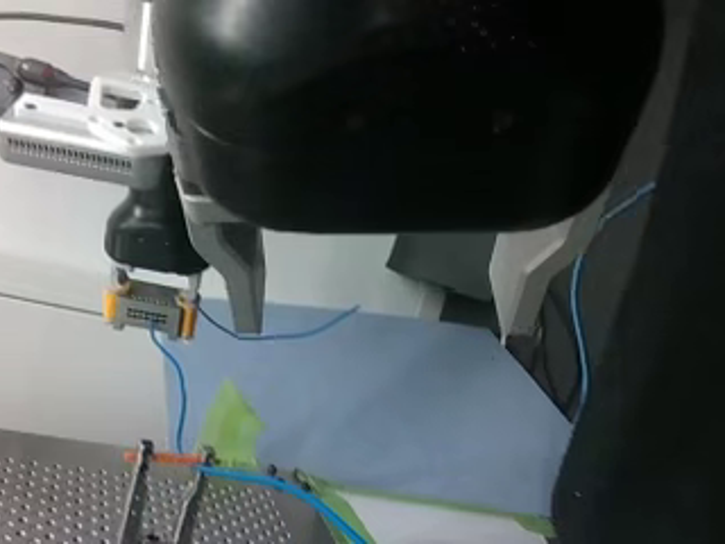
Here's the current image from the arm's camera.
<question>Along the viewing direction, how far away is pixel (x=1, y=513)? Give it in m.</question>
<answer>It's about 0.505 m away.</answer>
<question>Along the viewing direction, how far away is pixel (x=624, y=470)? Give it in m.</question>
<answer>0.760 m.</answer>
<question>Which is more close to camera, pixel (x=431, y=261) or pixel (x=585, y=279)?</question>
<answer>pixel (x=585, y=279)</answer>
<question>pixel (x=50, y=177) or pixel (x=692, y=107) nearer to camera</question>
<answer>I'd say pixel (x=692, y=107).</answer>
<question>Distance of pixel (x=352, y=434) from camera < 0.5 m? Reply YES or NO.</question>
<answer>NO</answer>
